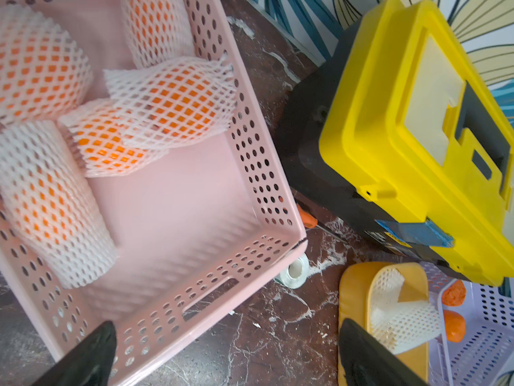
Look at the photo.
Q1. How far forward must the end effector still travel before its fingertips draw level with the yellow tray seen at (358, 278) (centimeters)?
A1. 21.3 centimeters

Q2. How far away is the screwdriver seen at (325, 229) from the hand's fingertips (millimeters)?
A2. 339 millimeters

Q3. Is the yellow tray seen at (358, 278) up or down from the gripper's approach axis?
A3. down

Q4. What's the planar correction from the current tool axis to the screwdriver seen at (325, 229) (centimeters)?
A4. right: 16.9 centimeters / down: 12.7 centimeters

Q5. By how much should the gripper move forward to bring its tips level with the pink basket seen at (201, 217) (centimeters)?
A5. 19.5 centimeters

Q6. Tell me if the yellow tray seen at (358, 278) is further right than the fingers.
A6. yes

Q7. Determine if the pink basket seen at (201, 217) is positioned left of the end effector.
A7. yes

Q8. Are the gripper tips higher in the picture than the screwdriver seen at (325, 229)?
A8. no

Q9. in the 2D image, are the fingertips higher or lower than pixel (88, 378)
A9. higher

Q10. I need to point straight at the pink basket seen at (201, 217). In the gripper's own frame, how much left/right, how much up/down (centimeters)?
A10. left: 3.3 centimeters / down: 6.5 centimeters

